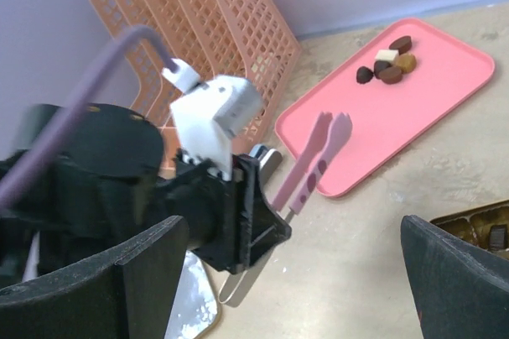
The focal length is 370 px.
In the photo, the smooth pink tray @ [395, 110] is found to the right of the gripper.
Along the gripper's pointing direction, the smooth pink tray lies ahead of the fingertips by 34.7 cm.
